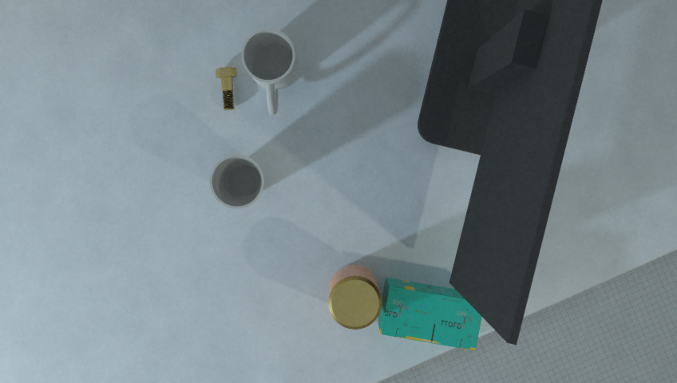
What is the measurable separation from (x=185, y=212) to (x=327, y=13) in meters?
0.334

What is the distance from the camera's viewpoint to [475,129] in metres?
1.074

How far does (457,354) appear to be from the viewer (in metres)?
1.779

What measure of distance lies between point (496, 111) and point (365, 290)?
10.69 inches

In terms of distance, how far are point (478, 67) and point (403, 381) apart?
0.961 meters

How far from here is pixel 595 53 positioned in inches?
42.57

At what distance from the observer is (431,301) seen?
1012 mm

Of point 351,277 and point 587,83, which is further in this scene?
point 587,83

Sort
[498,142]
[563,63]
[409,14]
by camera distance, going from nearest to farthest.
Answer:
[563,63] < [498,142] < [409,14]

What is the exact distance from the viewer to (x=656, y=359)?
5.840ft

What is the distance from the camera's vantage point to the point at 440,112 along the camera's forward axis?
107.4 cm

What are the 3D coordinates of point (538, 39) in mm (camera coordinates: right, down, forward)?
(202, -154, 802)

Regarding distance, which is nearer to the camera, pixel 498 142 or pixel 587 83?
pixel 498 142

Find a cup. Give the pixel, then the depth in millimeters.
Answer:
(236, 181), 1082 millimeters

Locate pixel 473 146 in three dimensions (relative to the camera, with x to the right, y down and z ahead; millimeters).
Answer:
(183, -61, 1075)

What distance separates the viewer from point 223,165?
1.013m

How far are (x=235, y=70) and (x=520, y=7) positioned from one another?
37.8cm

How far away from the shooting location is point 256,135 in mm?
1084

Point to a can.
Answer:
(354, 297)
